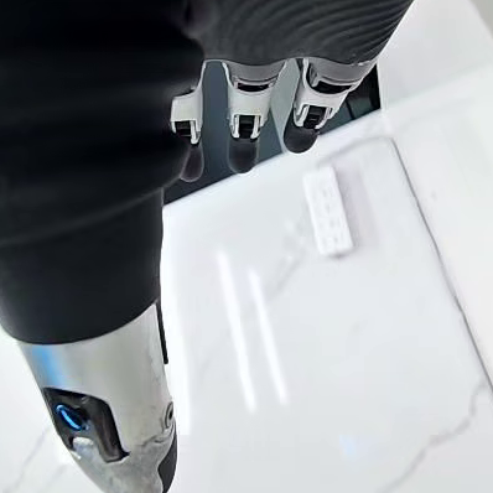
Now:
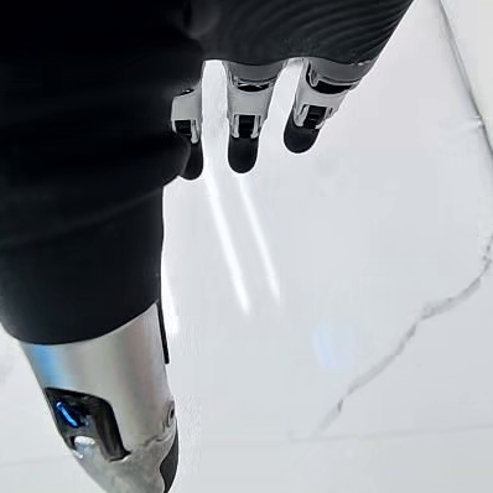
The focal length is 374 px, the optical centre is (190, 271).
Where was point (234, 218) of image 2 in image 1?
[287, 352]
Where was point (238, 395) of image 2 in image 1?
out of view
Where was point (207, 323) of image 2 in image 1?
[261, 433]
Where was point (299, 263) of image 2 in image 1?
[337, 393]
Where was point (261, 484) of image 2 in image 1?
out of view
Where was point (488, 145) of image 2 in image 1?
[468, 329]
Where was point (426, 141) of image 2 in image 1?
[427, 320]
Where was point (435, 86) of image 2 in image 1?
[431, 285]
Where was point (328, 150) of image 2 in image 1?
[359, 314]
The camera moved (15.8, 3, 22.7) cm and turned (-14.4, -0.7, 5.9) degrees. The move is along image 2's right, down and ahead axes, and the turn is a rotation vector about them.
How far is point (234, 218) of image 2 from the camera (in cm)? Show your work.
Match in image 1: (287, 352)
Lens distortion: small
Without the rotation = (287, 352) rotated by (14.4, 0.7, -5.9) degrees = (293, 247)
Parallax in x = 293 - 234 = 59 px
Pixels from centre = 293 - 190 = 103 px
Depth = (focal length * move right - pixels from centre * move ahead) / parallax = (374 * 15.8 - 103 * 22.7) / 59 = (5909.2 - 2338.1) / 59 = 3571.1 / 59 = 60.5 cm
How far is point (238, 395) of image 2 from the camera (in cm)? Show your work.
Match in image 1: out of view, so can't triangulate
Depth by eye ≈ 60.6 cm
